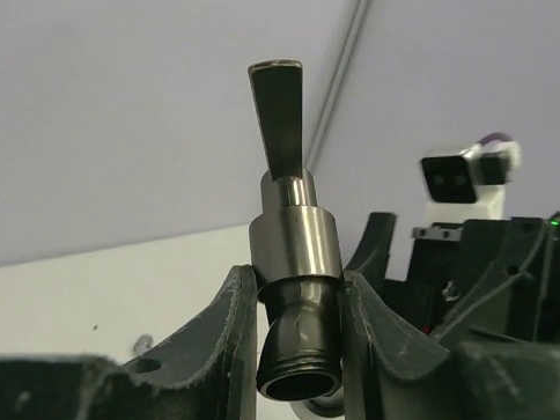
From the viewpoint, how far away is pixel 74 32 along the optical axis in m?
0.621

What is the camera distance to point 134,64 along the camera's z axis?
69.7cm

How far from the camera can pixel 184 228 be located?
3.058ft

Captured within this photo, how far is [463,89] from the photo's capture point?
32.45 inches

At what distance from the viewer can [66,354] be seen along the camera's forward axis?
1.915ft

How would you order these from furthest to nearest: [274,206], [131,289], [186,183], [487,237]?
[186,183]
[131,289]
[487,237]
[274,206]

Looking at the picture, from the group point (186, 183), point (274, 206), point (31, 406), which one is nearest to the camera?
point (31, 406)

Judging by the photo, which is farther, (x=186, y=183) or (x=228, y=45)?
(x=186, y=183)

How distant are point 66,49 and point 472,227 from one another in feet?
1.869

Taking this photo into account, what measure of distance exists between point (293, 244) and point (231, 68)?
2.416ft

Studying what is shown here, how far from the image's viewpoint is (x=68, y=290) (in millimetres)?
691

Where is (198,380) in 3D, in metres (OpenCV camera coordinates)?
(-0.011, 0.023, 0.062)

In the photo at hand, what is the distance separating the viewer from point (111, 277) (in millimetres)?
746

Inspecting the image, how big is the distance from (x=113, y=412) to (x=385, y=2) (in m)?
1.008

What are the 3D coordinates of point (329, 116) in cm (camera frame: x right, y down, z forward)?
(11.3, -21.3, 103.6)

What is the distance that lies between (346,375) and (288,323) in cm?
2.1

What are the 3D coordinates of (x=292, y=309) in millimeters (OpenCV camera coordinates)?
(4, 29, 130)

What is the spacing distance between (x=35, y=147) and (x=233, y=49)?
35.4 centimetres

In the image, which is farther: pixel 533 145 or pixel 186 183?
pixel 186 183

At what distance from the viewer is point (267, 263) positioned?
13.9 cm

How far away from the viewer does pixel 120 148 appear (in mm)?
750

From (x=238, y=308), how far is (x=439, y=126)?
84.2cm

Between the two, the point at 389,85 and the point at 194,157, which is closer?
the point at 194,157
